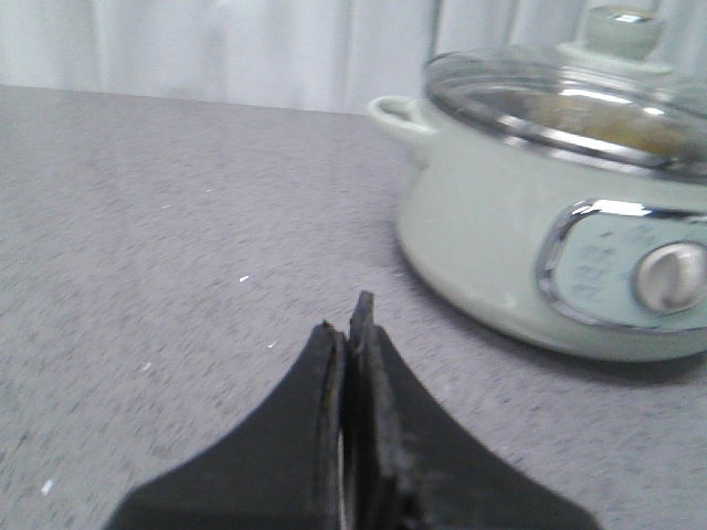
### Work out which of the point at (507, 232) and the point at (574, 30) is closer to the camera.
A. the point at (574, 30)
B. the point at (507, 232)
B

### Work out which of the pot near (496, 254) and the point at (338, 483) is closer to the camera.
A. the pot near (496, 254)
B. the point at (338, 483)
B

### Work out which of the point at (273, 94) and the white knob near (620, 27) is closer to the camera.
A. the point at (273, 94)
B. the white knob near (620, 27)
B

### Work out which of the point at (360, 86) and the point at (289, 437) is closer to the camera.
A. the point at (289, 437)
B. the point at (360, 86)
A

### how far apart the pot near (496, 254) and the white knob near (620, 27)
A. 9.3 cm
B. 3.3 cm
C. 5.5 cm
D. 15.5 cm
D

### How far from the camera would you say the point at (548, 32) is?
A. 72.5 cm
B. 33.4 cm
A

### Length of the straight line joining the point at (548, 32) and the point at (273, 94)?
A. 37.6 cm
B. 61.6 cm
A

